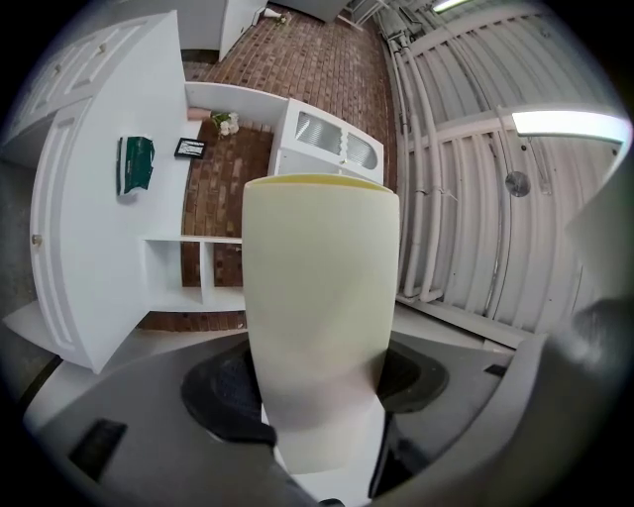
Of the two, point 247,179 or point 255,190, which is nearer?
point 255,190

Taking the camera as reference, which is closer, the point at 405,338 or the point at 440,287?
the point at 405,338

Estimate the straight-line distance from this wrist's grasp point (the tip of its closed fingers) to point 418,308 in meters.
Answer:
1.721

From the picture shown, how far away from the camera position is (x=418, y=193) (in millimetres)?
1208

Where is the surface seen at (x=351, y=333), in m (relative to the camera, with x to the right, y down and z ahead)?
(0.012, 0.029, 0.051)

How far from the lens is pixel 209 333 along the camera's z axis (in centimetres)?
78.7

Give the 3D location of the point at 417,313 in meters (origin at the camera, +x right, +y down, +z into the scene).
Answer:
(1.067, 0.635, 1.378)

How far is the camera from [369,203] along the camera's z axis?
0.157 feet

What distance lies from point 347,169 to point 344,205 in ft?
2.770

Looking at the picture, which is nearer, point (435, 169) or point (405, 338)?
point (405, 338)

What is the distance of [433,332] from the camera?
3.382 ft

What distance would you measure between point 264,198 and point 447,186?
200.9cm

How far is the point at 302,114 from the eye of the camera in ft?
1.922

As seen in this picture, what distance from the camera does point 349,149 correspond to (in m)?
0.740

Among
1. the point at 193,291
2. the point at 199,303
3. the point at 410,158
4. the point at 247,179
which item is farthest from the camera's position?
the point at 410,158

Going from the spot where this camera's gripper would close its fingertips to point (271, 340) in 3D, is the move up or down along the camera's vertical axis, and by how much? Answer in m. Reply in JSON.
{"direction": "up", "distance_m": 0.020}

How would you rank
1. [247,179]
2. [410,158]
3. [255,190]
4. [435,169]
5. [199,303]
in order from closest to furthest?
[255,190] < [199,303] < [247,179] < [435,169] < [410,158]

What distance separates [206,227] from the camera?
2.446ft

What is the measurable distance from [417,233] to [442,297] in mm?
797

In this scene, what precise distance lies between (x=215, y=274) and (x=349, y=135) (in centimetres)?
114.7

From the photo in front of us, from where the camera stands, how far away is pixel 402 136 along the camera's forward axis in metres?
1.376

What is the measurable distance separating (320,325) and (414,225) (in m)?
1.536

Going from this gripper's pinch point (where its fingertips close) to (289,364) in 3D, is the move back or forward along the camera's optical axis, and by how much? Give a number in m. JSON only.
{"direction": "back", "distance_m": 0.059}

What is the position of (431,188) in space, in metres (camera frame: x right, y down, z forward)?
(1.049, -0.607, 1.131)

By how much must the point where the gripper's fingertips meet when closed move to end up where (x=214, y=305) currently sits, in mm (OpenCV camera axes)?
(-454, 169, 449)

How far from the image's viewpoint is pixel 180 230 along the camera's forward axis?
63.0cm

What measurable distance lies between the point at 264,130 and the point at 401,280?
5.735 ft
